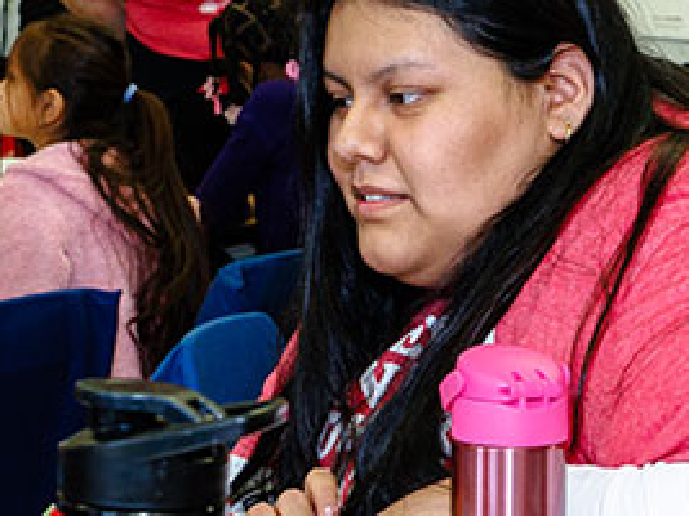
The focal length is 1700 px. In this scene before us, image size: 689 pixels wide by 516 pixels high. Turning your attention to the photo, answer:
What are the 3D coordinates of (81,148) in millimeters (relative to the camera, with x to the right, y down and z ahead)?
(-442, -186, 2849)

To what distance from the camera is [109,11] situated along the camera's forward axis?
4.58 metres

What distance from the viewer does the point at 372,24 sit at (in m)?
1.07

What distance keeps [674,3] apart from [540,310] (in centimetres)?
502

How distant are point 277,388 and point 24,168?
157 cm

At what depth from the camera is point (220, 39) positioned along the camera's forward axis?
423cm

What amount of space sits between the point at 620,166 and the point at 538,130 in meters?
0.07

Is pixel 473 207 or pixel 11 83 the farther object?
pixel 11 83

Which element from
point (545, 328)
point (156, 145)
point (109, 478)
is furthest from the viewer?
point (156, 145)

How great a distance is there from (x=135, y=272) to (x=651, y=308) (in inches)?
75.2

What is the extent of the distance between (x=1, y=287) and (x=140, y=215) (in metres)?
0.27

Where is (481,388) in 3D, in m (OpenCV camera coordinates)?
(0.05, 0.05, 0.65)

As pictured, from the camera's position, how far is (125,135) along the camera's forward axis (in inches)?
119

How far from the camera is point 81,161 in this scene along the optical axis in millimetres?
2814

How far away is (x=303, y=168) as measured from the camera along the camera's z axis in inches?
50.6

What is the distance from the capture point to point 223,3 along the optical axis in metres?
4.64

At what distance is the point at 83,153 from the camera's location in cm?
283

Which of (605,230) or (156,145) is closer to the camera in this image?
(605,230)

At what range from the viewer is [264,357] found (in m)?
2.00

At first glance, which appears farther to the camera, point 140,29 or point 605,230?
point 140,29

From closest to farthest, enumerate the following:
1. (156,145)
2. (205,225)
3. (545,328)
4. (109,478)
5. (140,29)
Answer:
(109,478), (545,328), (156,145), (205,225), (140,29)

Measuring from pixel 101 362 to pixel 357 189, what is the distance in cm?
114

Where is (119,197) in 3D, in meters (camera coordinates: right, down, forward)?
(-0.37, -0.10, 2.80)
